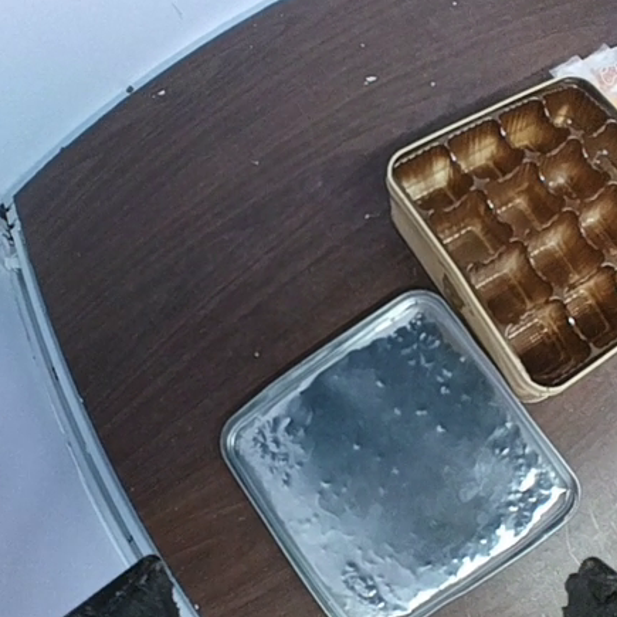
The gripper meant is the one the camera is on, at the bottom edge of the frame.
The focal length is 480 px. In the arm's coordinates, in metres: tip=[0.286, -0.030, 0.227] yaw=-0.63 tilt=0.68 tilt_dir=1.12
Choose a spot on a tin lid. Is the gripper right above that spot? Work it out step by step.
Tin lid: at (392, 464)
Where the gripper would land: (415, 504)
Offset right in the picture ≈ -0.016 m
Offset up in the picture ≈ 0.027 m
Picture right, in the arm's axes = (cos(yaw), sin(yaw)) = (cos(-0.63), sin(-0.63)) = (0.808, -0.589)
Picture up, in the arm's axes = (-sin(yaw), cos(yaw)) = (0.589, 0.808)
Move = offset right × picture right + offset up × picture up = -0.016 × (0.808, -0.589) + 0.027 × (0.589, 0.808) = (0.003, 0.031) m
Goal = tip + move = (0.286, -0.030) + (0.003, 0.031) = (0.289, 0.001) m
Distance to move = √(0.003² + 0.031²) = 0.031 m
Lined up (within 0.02 m)? 0.031 ≥ 0.02, so no
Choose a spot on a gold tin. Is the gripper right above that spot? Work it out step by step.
Gold tin: at (541, 210)
Where the gripper would land: (415, 504)
Offset right in the picture ≈ 0.093 m
Offset up in the picture ≈ 0.195 m
Picture right, in the arm's axes = (cos(yaw), sin(yaw)) = (cos(-0.63), sin(-0.63)) = (0.808, -0.589)
Picture up, in the arm's axes = (-sin(yaw), cos(yaw)) = (0.589, 0.808)
Move = offset right × picture right + offset up × picture up = 0.093 × (0.808, -0.589) + 0.195 × (0.589, 0.808) = (0.190, 0.103) m
Goal = tip + move = (0.286, -0.030) + (0.190, 0.103) = (0.476, 0.073) m
Distance to move = √(0.190² + 0.103²) = 0.216 m
Lined up (within 0.02 m)? 0.216 ≥ 0.02, so no
